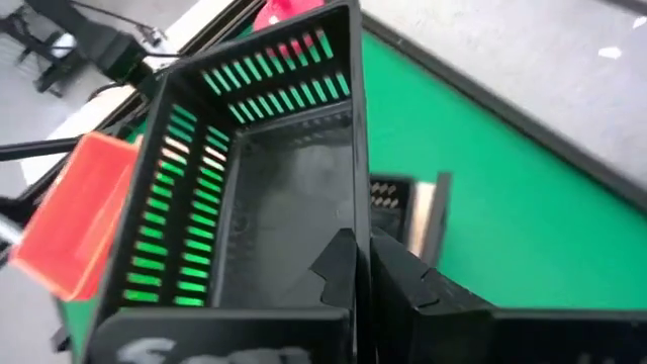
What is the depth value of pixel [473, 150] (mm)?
About 450 mm from the camera.
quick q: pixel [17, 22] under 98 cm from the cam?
no
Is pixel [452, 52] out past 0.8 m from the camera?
yes
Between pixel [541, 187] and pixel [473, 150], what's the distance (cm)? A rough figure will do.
About 9 cm.
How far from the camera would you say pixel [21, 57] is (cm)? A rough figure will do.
Close to 209 cm.
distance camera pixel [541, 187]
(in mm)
I'd estimate 406 mm.
